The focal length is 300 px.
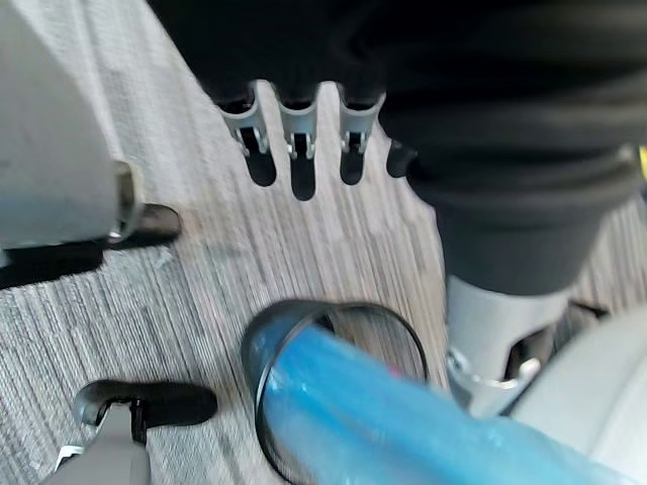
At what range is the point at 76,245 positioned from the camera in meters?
0.171

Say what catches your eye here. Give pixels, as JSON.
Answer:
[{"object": "small black bin", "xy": [260, 350]}]

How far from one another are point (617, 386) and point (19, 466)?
928 millimetres

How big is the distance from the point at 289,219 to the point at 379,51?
523 mm

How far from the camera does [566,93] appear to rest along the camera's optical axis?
0.131 feet

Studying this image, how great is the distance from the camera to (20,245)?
13.5cm

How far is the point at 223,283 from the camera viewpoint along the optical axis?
51.5 centimetres

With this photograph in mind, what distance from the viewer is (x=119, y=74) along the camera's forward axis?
452 mm

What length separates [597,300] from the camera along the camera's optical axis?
101.3 cm

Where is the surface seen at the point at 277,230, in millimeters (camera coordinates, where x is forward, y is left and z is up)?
(554, 103, 36)

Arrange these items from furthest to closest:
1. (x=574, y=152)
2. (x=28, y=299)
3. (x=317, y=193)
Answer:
(x=317, y=193) > (x=28, y=299) > (x=574, y=152)

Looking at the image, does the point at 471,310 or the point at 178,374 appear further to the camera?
the point at 178,374

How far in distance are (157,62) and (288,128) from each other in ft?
1.572

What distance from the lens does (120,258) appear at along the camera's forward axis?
17.91 inches

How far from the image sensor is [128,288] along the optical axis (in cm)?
45.9

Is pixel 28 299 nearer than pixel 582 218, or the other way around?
pixel 582 218

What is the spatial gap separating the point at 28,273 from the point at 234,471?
1.701 ft

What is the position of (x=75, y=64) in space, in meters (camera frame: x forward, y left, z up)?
(0.429, 0.368, 0.264)
